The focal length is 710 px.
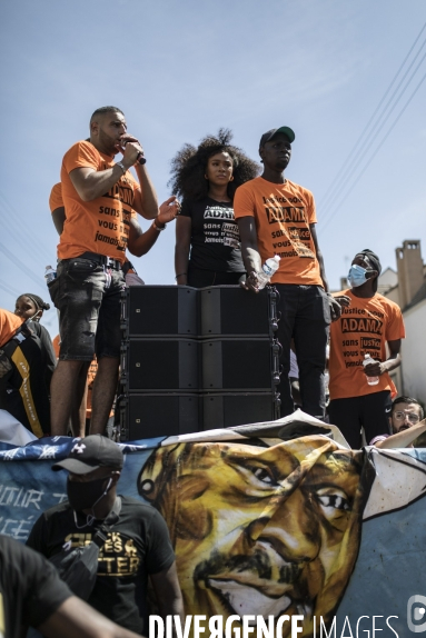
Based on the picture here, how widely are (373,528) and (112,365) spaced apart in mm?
2006

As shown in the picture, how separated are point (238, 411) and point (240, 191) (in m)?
1.66

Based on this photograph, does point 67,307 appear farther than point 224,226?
No

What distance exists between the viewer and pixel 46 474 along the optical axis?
12.4ft

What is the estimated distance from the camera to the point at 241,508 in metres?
3.71

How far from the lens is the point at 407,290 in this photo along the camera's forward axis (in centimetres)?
3695

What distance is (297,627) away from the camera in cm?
355

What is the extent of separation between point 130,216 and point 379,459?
7.96ft

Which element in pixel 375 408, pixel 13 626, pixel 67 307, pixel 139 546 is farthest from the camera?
pixel 375 408

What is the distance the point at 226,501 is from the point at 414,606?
3.54 ft

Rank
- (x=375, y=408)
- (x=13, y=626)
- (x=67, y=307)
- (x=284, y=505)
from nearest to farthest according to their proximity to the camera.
(x=13, y=626), (x=284, y=505), (x=67, y=307), (x=375, y=408)

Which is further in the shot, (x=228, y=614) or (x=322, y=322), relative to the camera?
(x=322, y=322)

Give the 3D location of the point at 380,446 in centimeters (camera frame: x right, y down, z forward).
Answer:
(101, 77, 429)

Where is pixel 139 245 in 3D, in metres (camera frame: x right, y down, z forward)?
(-0.55, -0.55, 5.33)

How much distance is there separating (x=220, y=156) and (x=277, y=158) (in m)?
0.60

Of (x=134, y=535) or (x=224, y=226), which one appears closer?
(x=134, y=535)

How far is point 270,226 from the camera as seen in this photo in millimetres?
5163

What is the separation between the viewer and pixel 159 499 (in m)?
3.75

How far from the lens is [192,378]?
4651 mm

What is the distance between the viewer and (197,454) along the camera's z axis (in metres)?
3.87

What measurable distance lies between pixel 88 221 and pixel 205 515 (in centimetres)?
209

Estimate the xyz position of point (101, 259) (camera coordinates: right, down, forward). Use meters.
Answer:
(-0.73, -0.39, 4.67)

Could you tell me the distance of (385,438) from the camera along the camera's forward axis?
181 inches
